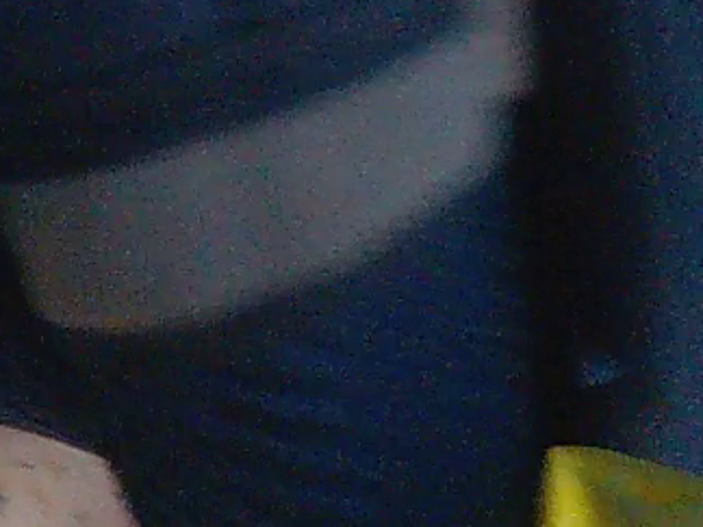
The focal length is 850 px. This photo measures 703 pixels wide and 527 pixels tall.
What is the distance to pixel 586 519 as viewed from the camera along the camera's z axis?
0.287ft

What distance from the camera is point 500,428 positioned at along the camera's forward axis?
0.085 meters

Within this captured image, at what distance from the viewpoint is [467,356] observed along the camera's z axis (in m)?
0.079

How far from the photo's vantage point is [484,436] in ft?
0.273

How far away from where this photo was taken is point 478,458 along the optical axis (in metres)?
0.083

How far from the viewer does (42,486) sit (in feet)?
0.343
